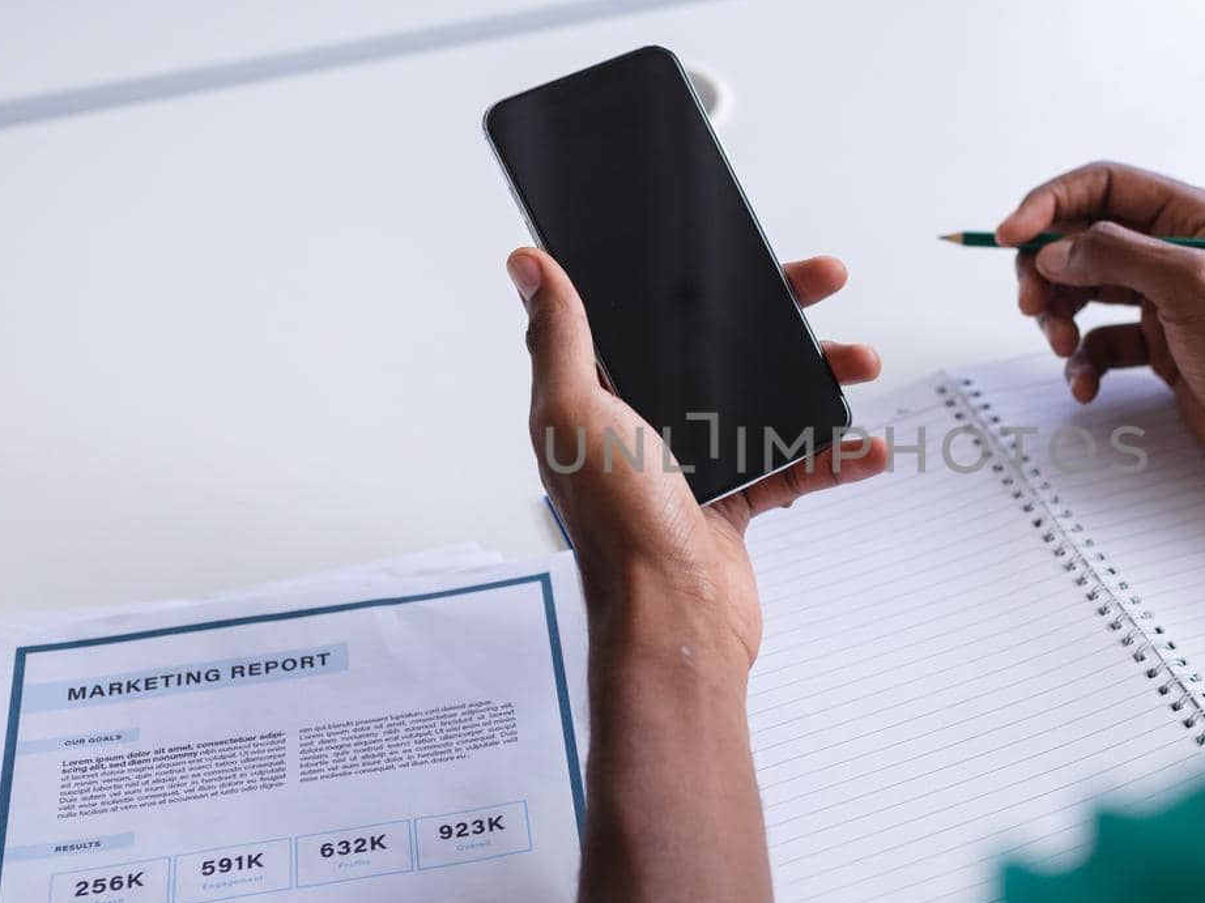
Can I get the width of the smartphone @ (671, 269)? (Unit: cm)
around 6.8 centimeters
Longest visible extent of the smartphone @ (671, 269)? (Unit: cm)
around 15.9 centimeters
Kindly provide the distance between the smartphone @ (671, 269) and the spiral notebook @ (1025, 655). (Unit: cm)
around 18.7 centimeters
